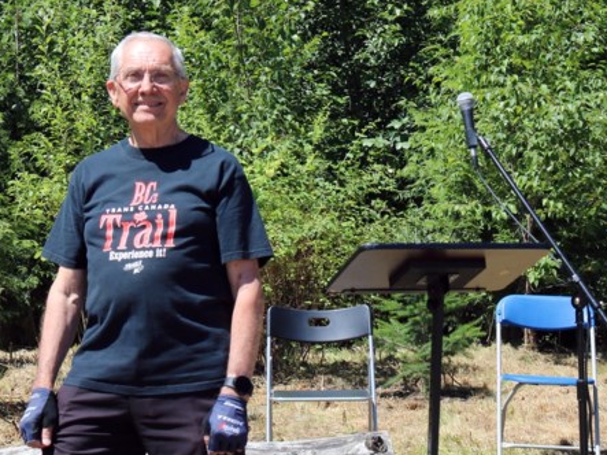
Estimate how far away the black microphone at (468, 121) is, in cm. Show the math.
Edges: (461, 92), (476, 157)
True size parallel to the image plane ≈ 21.5 cm
Size in pixels = √((476 - 461)² + (157 - 92)²) = 67 px
Focal length ≈ 1240 px
Depth = focal length × true size / size in pixels = 1240 × 21.5 / 67 = 397.9 cm
